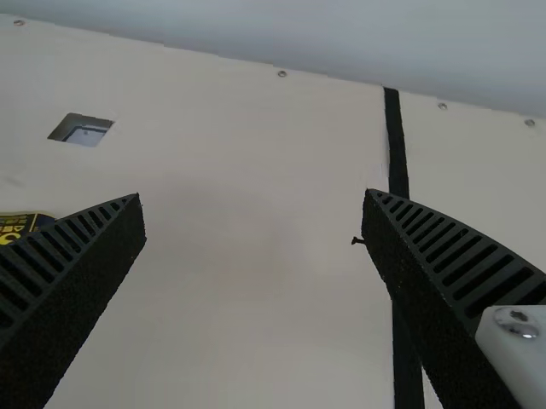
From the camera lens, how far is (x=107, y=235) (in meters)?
0.098

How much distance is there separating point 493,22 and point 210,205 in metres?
0.475

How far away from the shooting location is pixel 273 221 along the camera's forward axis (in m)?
0.360

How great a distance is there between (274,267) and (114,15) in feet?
1.693

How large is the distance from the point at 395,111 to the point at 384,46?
0.365ft

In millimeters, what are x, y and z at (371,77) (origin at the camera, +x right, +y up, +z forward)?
(164, 213, 560)

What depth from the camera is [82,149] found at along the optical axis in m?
0.392

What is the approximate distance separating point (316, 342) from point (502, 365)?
0.829 ft

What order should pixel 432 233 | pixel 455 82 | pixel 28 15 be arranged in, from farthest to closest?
pixel 28 15, pixel 455 82, pixel 432 233

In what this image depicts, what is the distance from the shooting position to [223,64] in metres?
0.526

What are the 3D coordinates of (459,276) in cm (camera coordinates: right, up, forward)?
(4.4, -1.7, 7.8)

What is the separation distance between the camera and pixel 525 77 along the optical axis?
1.697 feet

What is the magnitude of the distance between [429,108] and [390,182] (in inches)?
7.27

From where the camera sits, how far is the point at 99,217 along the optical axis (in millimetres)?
102

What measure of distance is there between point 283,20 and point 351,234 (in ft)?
1.192

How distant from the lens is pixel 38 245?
0.282 feet

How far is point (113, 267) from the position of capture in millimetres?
101

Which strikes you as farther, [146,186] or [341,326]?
[146,186]

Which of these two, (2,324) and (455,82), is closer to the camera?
(2,324)

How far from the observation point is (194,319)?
0.291m

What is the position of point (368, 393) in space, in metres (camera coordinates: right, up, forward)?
(0.077, -0.154, 0.270)

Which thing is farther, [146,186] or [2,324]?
[146,186]

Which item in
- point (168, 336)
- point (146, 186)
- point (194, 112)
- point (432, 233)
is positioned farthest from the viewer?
point (194, 112)
